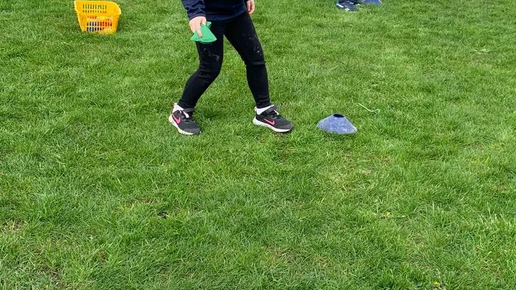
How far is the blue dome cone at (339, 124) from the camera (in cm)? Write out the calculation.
Edge pixels: (317, 126), (355, 127)
Physical span ≈ 30.9 cm
Apparent span = √((355 − 317)² + (127 − 126)²) = 38 px
Focal length ≈ 590 px
Depth = focal length × physical span ÷ apparent span = 590 × 30.9 ÷ 38 = 479.8 cm
